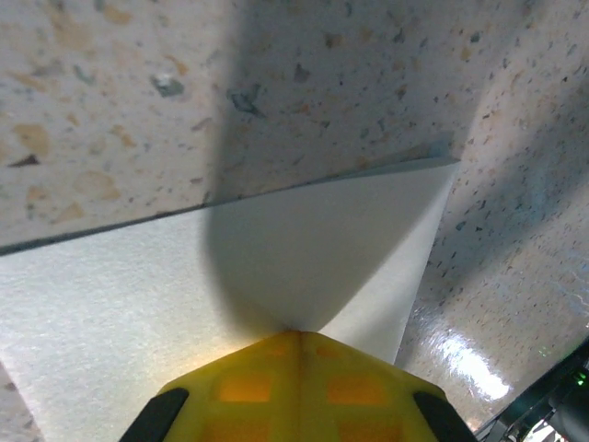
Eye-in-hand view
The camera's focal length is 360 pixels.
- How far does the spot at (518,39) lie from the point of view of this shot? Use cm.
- Roughly 8.2 centimeters from the viewpoint.
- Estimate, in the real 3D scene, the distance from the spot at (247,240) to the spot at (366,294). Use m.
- About 0.044 meters.
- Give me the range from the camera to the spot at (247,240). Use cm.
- The depth is 6.9 centimeters.
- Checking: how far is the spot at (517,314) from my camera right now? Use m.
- It's about 0.188 meters away.
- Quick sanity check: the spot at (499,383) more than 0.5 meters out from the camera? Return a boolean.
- false
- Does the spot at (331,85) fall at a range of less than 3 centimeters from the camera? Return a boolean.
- false
